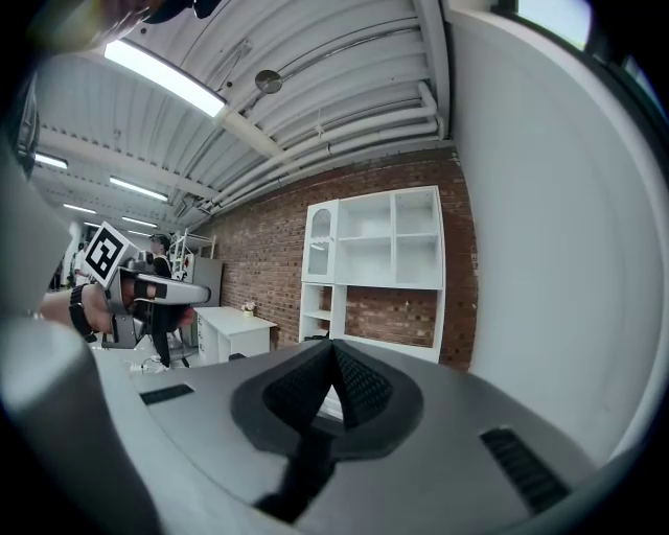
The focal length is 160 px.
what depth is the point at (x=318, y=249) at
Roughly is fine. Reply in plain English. Its depth is about 1.2 metres.
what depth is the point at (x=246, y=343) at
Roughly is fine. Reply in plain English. Its depth is about 1.3 metres.
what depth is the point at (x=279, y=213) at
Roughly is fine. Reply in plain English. Its depth is about 1.9 metres.
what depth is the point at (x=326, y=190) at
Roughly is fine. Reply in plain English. Its depth is about 1.6 metres.
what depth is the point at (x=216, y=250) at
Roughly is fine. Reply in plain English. Its depth is about 2.8 metres.
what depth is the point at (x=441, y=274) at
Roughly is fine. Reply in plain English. Its depth is about 0.8 metres.
